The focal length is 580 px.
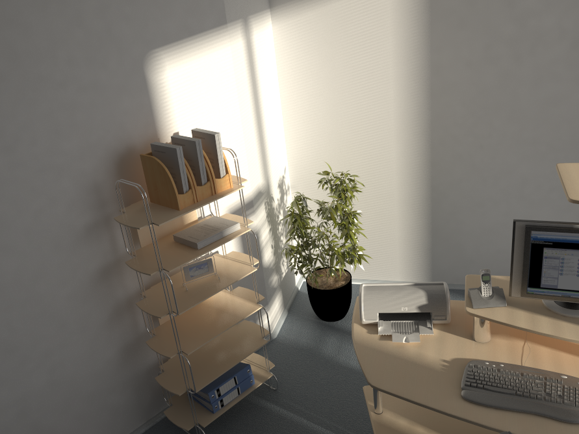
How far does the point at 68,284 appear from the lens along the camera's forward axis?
2850 mm

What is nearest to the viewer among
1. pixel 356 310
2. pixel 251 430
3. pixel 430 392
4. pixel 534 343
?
pixel 430 392

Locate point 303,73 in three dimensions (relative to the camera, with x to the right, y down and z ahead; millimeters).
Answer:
(95, -1009, 4075)

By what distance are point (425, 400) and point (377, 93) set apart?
7.50 feet

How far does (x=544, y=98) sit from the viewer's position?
3723 millimetres

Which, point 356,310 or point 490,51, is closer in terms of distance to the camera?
point 356,310

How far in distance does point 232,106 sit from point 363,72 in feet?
3.48

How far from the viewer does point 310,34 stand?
395 centimetres

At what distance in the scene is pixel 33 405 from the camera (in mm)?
2842

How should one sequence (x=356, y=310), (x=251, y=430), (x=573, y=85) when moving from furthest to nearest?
(x=573, y=85) → (x=251, y=430) → (x=356, y=310)

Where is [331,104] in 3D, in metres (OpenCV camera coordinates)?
(0.30, -0.80, 4.11)

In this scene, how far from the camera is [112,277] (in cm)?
303

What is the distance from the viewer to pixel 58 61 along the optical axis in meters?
2.59

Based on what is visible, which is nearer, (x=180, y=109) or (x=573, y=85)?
(x=180, y=109)

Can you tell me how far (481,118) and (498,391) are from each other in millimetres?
2098

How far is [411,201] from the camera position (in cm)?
425

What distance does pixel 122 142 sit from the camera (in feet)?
9.57

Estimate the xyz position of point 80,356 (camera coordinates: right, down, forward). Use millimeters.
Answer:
(-1095, 732, 2987)

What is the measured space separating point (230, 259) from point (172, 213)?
2.19 ft

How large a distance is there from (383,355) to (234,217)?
1.16 m

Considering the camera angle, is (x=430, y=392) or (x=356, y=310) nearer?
(x=430, y=392)

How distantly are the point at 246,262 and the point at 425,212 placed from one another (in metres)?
1.60

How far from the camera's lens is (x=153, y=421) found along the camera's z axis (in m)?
3.42
